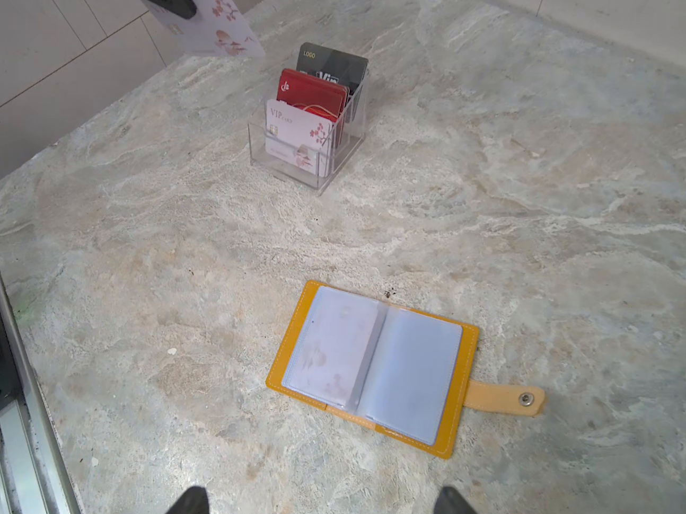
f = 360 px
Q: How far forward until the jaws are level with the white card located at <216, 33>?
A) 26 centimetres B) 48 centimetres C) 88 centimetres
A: A
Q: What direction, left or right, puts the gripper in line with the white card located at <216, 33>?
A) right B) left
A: B
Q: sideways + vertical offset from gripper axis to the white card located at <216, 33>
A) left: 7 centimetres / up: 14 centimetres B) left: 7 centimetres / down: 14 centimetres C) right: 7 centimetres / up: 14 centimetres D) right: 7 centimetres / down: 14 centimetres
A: A
